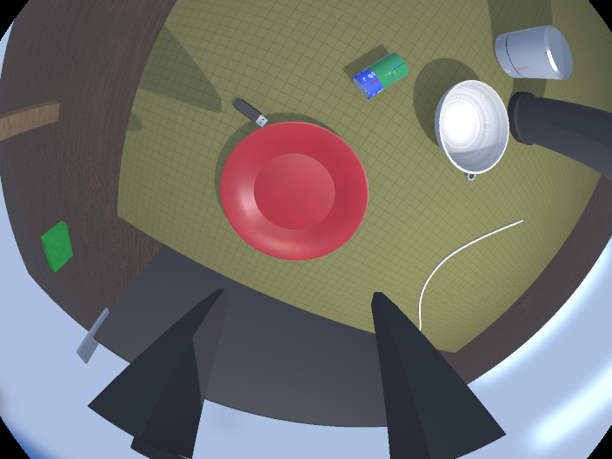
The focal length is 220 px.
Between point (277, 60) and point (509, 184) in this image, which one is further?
point (509, 184)

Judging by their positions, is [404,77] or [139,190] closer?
[404,77]

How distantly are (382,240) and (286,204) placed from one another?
0.160 metres

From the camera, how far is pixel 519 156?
0.248 metres

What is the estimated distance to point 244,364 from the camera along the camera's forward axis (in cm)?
54.5

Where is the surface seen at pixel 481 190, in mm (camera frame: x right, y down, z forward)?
(287, -63, 286)

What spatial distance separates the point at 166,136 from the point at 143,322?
50.1cm

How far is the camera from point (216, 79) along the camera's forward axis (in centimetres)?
23.1

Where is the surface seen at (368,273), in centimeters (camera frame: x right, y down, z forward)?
(10.8, 7.6, 37.4)

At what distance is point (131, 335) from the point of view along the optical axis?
0.418 m

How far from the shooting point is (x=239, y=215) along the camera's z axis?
0.311m

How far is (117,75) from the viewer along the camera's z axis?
753 mm

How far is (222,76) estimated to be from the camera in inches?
9.03

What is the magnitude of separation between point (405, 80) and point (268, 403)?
29.33 inches

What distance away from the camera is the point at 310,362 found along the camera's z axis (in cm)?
65.7

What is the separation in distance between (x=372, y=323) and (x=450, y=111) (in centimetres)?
42.8

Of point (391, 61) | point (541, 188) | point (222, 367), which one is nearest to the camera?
point (391, 61)
